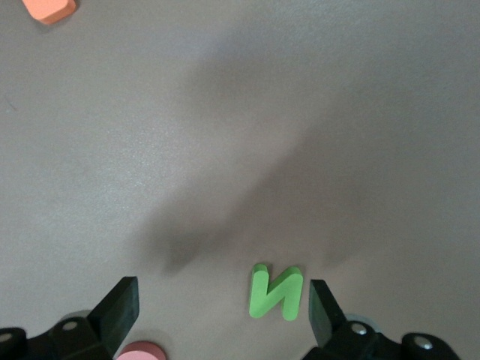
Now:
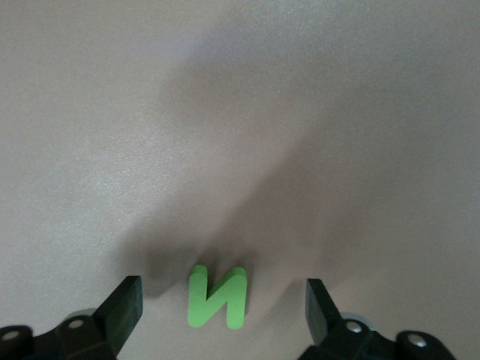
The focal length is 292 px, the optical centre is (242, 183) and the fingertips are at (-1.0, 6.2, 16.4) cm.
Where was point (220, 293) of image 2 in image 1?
[279, 289]
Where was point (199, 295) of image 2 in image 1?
[260, 290]
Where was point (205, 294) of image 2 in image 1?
[266, 289]
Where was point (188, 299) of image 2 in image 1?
[250, 293]
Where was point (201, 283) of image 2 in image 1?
[263, 280]
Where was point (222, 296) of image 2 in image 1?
[280, 292]
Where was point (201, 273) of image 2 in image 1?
[263, 271]
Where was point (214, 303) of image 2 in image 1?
[273, 297]
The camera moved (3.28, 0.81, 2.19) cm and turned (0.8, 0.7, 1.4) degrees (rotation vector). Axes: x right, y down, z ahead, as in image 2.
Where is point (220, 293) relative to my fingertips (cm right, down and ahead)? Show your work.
Match in image 1: (279, 289)
Lens distortion: small
Corrected for the turn = (279, 289) rotated by (-0.8, -0.7, -1.4) degrees = (278, 293)
Disparity in x = 278 - 220 = 58 px
Pixels from centre = 278 - 242 = 36 px
Depth = (focal length × move right - pixels from centre × move ahead) / disparity = (292 × 3.28 - 36 × 2.19) / 58 = (957.76 - 78.84) / 58 = 878.92 / 58 = 15.2 cm
Right of the camera = (x - centre x) × depth / focal length = (220 - 242) × 15.2 / 292 = -1.1 cm
Down from the camera = (y - centre y) × depth / focal length = (293 - 183) × 15.2 / 292 = 5.7 cm
From the fingertips = (right, down, depth) - fingertips = (-1.1, 5.7, 15.2) - (-1.0, 6.2, 16.4) = (-0.1, -0.5, -1.2) cm
Between the fingers? yes
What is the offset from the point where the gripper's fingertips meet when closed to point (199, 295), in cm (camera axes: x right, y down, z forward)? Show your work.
Match in image 1: (260, 290)
Lens distortion: small
Corrected for the turn = (260, 290) rotated by (-0.8, -0.7, -1.4) degrees = (259, 294)
Disparity in x = 259 - 199 = 60 px
Pixels from centre = 259 - 242 = 17 px
Depth = (focal length × move right - pixels from centre × move ahead) / disparity = (292 × 3.28 - 17 × 2.19) / 60 = (957.76 - 37.23) / 60 = 920.53 / 60 = 15.3 cm
Right of the camera = (x - centre x) × depth / focal length = (199 - 242) × 15.3 / 292 = -2.3 cm
Down from the camera = (y - centre y) × depth / focal length = (295 - 183) × 15.3 / 292 = 5.9 cm
From the fingertips = (right, down, depth) - fingertips = (-2.3, 5.9, 15.3) - (-1.0, 6.2, 16.4) = (-1.3, -0.3, -1.1) cm
Between the fingers? yes
